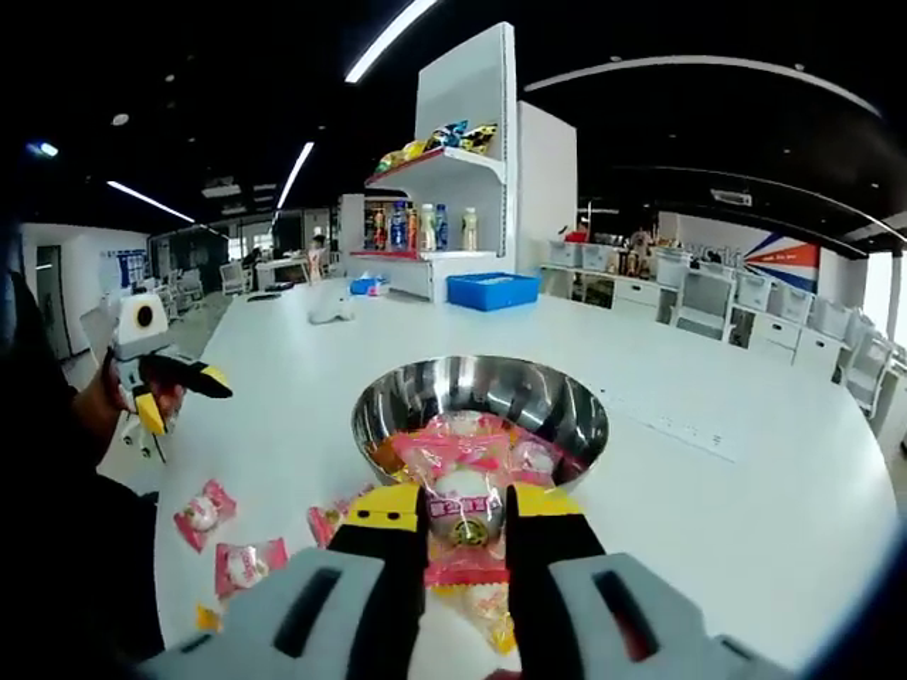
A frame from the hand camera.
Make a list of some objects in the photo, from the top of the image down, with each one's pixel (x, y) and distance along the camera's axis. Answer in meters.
1. snack bag: [448, 135]; 0.898 m
2. snack bag: [478, 139]; 0.977 m
3. white display shelf: [440, 166]; 0.988 m
4. white storage bin: [563, 254]; 2.638 m
5. white storage bin: [594, 257]; 2.347 m
6. white storage bin: [672, 264]; 1.717 m
7. blue plastic basket: [483, 292]; 0.870 m
8. white drawer cabinet: [645, 293]; 1.951 m
9. white drawer cabinet: [620, 305]; 2.140 m
10. shiny metal bowl: [549, 403]; 0.272 m
11. snack bag: [323, 523]; 0.186 m

